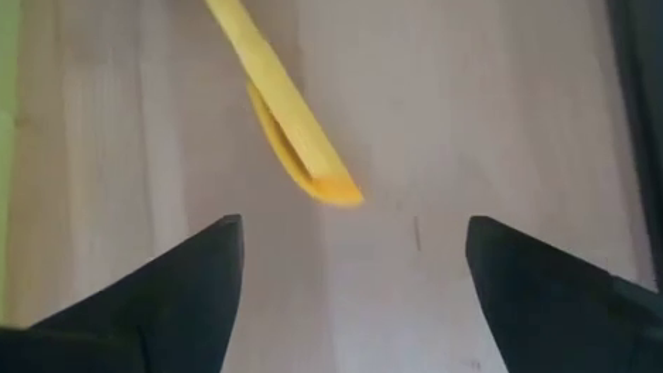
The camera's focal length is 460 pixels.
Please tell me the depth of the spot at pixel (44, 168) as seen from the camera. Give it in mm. 170
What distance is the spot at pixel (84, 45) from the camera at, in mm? 171
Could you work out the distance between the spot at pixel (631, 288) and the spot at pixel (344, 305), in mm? 93
